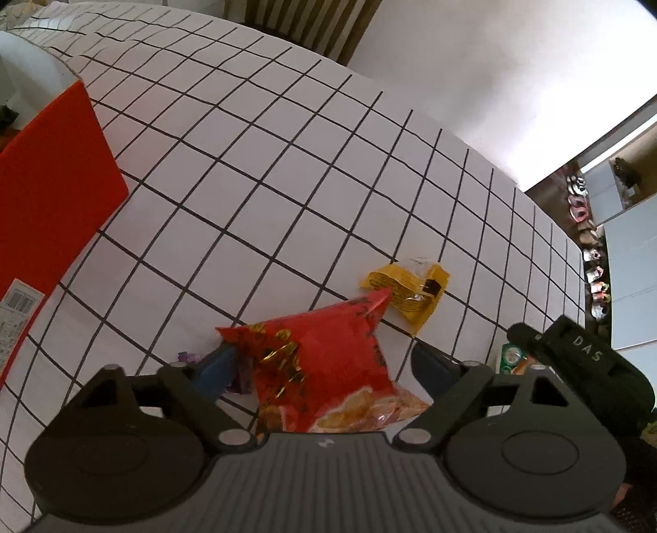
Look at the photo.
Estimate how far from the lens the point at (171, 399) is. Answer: The depth is 7 cm.
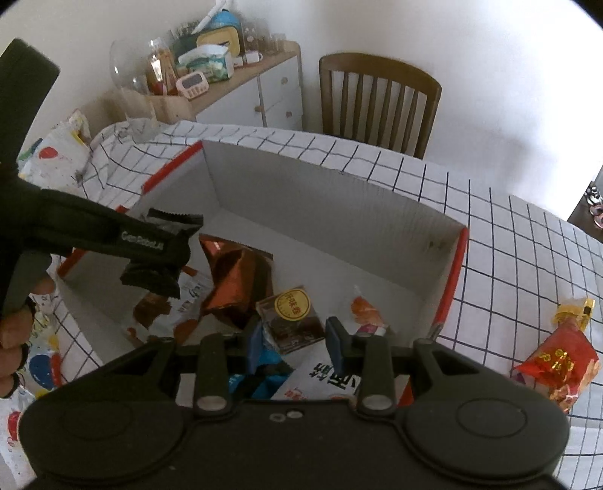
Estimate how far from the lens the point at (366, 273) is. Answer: The depth is 28 cm.
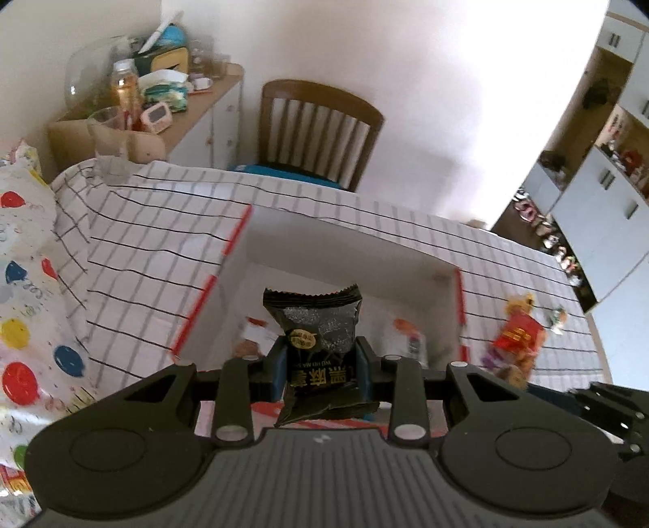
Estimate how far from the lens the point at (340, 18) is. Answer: The depth is 73 cm.
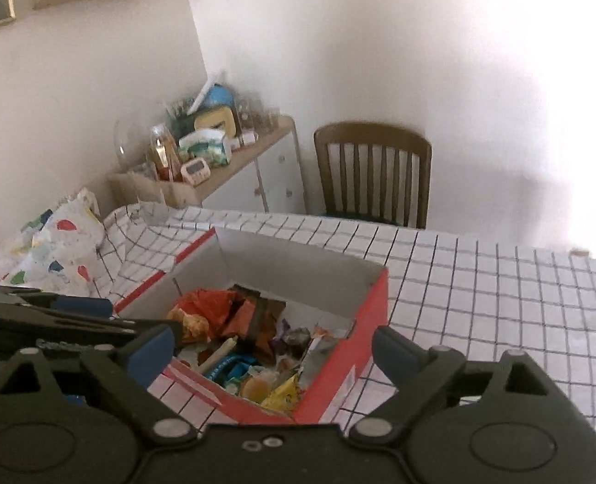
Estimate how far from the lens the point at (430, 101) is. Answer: The depth is 99 cm.
